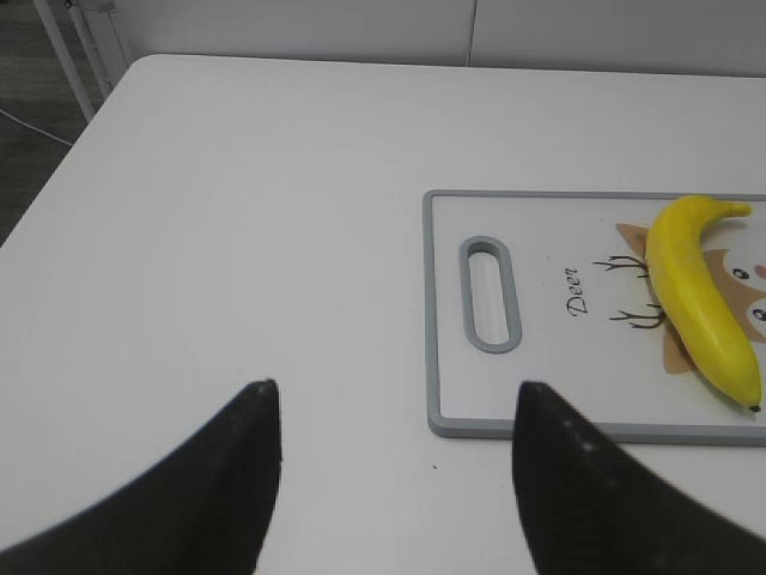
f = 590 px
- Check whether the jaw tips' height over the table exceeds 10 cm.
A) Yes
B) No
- A)
